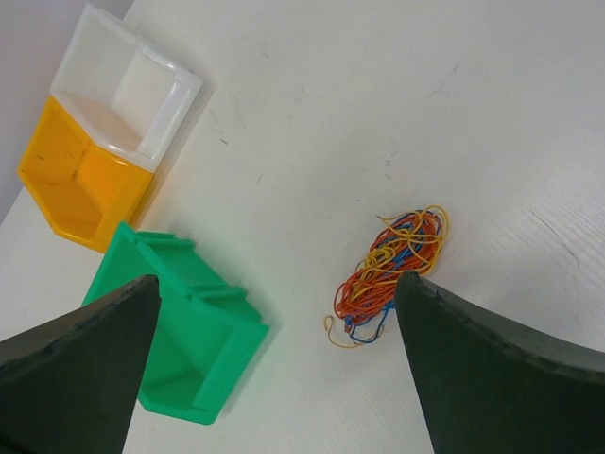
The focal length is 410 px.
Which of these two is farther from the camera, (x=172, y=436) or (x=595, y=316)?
(x=172, y=436)

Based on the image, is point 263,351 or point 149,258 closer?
point 149,258

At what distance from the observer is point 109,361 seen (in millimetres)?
102

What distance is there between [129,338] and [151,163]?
0.403m

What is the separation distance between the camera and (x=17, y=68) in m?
0.568

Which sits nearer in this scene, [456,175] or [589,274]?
[589,274]

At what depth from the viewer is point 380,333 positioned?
34.3 centimetres

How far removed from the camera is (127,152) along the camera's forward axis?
458 mm

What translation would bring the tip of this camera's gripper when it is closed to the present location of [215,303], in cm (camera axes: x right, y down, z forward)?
(-7.0, 5.2, 22.0)

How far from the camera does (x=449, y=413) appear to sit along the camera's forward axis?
0.104m

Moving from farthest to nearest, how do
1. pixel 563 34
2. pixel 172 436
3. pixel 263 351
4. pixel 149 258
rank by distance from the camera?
pixel 172 436
pixel 263 351
pixel 149 258
pixel 563 34

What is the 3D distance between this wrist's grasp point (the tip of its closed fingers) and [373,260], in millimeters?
183

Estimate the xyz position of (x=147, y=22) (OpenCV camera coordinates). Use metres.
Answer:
(-0.212, -0.279, 0.538)

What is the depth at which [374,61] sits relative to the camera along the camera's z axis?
37.1 cm

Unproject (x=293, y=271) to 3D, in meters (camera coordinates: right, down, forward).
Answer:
(-0.010, 0.042, 0.389)

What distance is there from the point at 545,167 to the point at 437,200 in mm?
77

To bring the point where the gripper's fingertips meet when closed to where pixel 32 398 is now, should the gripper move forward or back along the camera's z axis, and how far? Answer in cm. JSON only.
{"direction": "back", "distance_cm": 7.9}

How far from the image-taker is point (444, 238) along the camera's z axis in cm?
32.2

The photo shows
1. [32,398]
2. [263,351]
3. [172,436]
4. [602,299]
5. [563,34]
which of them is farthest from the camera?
[172,436]

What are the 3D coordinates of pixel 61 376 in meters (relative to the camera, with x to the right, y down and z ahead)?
(-0.050, 0.031, 0.080)

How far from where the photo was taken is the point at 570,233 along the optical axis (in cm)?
28.8

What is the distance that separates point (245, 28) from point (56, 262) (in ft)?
1.426

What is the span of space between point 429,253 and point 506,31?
18.1 centimetres

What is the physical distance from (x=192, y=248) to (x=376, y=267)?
22.8cm

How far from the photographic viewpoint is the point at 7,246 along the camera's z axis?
663 mm

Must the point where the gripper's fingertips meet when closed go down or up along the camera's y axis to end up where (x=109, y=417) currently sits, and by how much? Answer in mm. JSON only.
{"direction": "down", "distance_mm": 32}

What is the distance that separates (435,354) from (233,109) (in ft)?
1.277
